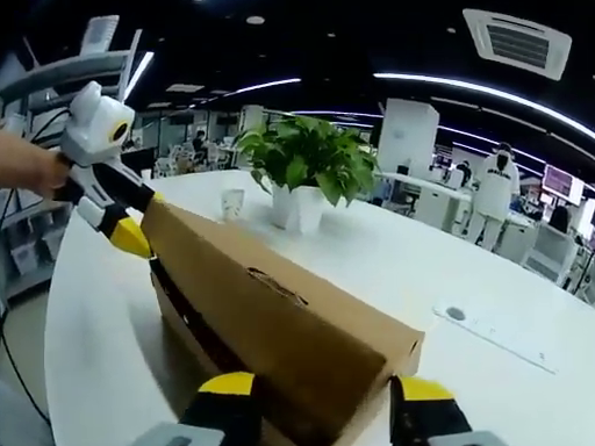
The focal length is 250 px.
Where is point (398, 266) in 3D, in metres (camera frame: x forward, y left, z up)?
(0.520, -0.229, -0.096)

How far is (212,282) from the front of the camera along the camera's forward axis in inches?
5.27

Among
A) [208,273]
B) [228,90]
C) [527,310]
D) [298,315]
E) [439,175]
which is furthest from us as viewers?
[228,90]

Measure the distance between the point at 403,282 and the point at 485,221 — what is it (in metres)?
2.457

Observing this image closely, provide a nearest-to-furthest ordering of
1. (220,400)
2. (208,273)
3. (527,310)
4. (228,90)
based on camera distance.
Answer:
(220,400) < (208,273) < (527,310) < (228,90)

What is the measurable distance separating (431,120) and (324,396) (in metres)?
5.961

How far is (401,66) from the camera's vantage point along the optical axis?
130.71 inches

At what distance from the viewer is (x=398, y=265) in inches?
20.69

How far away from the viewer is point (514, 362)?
224 mm

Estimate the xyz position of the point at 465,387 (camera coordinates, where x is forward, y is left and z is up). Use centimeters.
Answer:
(20.2, -21.0, -20.2)

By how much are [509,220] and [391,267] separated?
8.663ft

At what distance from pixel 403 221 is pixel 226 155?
5819 millimetres

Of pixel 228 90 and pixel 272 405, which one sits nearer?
pixel 272 405

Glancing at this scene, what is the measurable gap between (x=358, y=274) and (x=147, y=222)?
38.6cm

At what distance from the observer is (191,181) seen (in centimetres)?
125.4

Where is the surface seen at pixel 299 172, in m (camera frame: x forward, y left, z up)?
(0.509, -0.002, 0.107)

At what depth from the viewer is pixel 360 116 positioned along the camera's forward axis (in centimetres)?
578.4

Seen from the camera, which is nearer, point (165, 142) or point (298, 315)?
point (298, 315)

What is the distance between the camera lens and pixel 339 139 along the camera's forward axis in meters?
0.584

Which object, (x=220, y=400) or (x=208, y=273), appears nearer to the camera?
(x=220, y=400)

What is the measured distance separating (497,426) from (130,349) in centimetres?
46.5

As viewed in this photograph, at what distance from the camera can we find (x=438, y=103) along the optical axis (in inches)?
176.15

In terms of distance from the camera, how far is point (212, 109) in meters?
6.269
